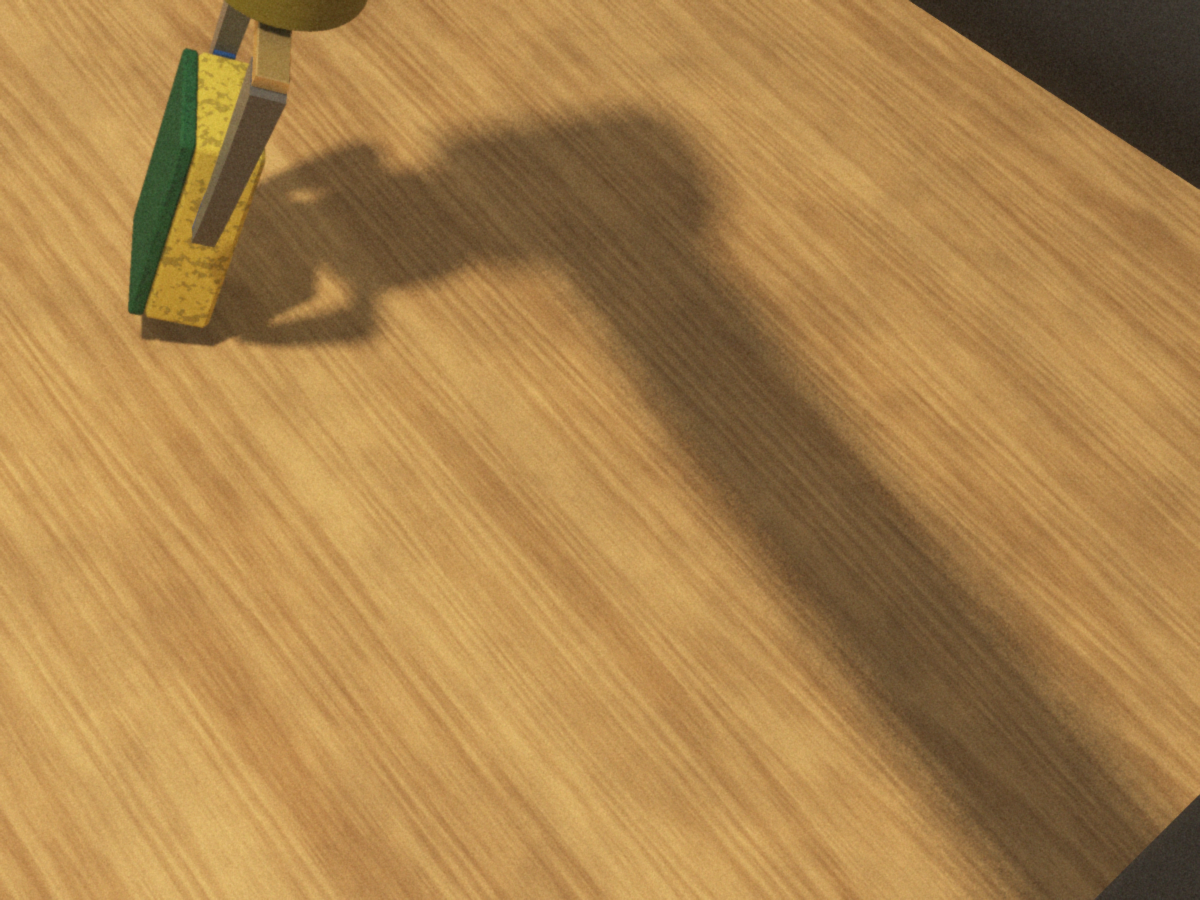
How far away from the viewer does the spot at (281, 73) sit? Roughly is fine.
62 centimetres
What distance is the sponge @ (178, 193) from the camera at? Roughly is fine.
70 centimetres
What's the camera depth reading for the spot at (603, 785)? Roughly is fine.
67 centimetres
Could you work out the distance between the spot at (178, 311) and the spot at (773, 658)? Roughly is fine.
28 centimetres
